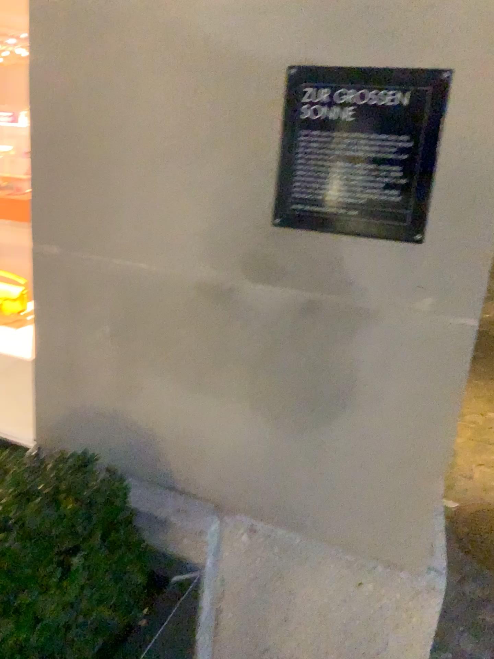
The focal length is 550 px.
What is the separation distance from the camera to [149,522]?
118 cm

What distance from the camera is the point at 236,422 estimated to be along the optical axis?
1184mm

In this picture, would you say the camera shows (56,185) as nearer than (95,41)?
No

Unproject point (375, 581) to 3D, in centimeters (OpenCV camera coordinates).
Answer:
(27, 53, 112)

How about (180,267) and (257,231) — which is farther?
(180,267)

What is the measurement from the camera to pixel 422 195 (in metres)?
0.94

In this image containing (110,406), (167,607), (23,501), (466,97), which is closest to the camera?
(466,97)

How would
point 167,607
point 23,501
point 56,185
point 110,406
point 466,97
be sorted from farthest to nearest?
point 110,406 → point 56,185 → point 167,607 → point 23,501 → point 466,97

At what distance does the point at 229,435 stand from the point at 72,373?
0.42 metres

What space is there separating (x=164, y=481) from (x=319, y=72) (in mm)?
936

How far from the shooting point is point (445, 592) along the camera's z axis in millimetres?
2041

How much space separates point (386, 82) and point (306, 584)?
3.29 ft

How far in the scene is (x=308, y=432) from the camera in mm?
1125

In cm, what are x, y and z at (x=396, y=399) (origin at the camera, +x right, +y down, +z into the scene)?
(28, 15, 104)

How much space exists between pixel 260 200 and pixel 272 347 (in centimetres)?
29

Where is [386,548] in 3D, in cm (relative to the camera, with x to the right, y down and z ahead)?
(29, 46, 112)

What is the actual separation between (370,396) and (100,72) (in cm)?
85

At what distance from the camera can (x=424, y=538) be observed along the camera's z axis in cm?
109

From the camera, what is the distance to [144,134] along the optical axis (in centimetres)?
112

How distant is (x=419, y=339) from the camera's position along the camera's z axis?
1.00 meters

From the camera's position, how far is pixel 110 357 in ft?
4.15

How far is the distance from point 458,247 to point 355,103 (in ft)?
1.01

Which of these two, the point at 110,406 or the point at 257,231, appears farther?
the point at 110,406
